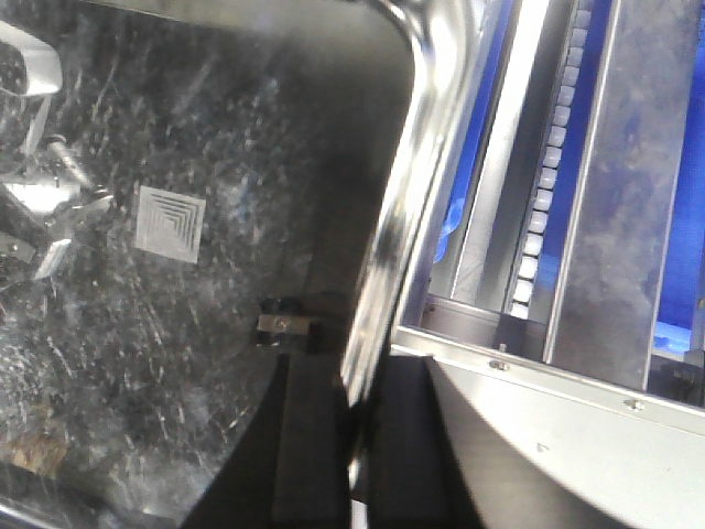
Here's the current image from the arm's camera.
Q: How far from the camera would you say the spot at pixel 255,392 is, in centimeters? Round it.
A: 20
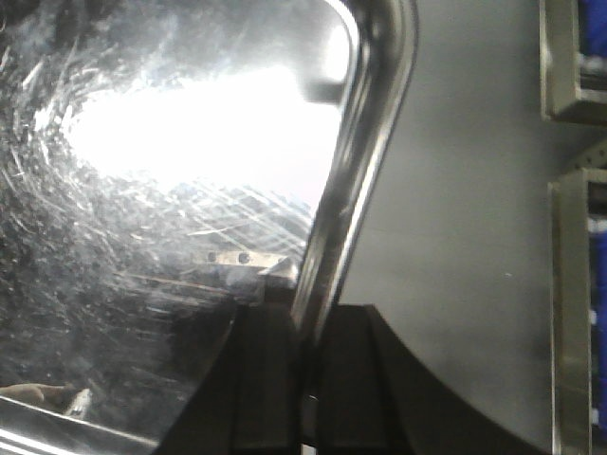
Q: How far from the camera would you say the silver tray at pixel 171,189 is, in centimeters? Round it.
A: 15
